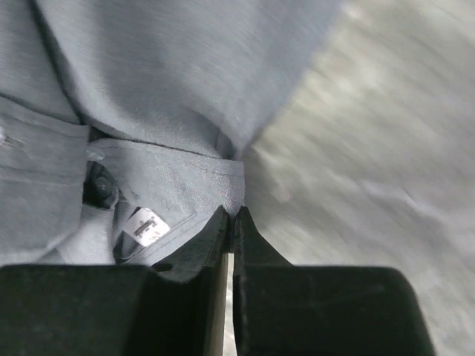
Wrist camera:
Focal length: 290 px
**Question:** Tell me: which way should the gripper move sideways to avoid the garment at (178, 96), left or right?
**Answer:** Right.

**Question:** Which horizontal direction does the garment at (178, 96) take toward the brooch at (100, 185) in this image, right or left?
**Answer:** Left.

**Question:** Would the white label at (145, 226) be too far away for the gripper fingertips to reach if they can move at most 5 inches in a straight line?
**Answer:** No.

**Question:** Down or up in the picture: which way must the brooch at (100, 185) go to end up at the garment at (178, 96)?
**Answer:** Up.

